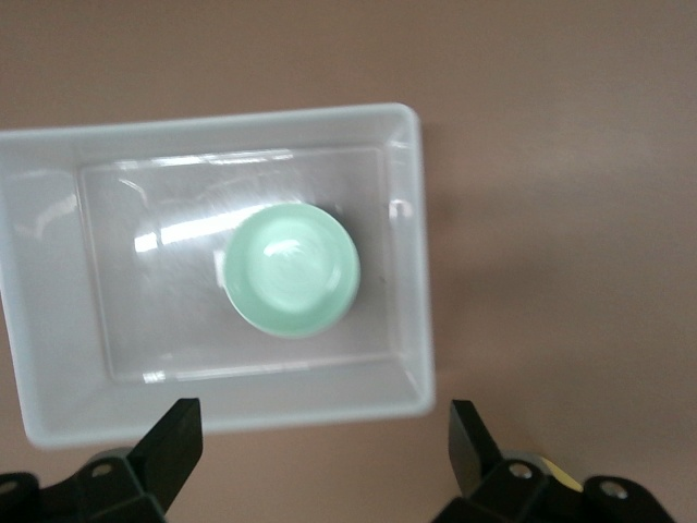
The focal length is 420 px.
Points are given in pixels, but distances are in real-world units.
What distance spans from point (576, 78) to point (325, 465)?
0.47 m

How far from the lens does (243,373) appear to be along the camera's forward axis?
16.95 inches

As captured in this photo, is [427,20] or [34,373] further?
[427,20]

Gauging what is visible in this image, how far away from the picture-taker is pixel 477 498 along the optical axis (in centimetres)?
9.1

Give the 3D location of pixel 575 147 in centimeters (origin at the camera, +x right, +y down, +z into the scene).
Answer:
(22.3, -11.8, 41.8)

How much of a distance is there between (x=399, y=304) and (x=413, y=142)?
0.543 feet

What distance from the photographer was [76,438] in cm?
33.3

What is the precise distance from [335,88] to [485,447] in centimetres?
36.2

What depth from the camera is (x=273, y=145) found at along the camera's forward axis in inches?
15.35

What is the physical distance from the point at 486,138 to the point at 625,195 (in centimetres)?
15.6

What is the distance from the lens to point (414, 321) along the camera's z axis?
35.9cm

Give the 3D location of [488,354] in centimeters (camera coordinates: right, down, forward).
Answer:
(14.2, 9.2, 43.9)

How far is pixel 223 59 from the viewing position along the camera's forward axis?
39.3 centimetres

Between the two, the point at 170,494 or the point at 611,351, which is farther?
the point at 611,351

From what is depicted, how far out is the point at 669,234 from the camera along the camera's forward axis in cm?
43.2

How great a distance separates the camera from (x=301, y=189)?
41.2 centimetres
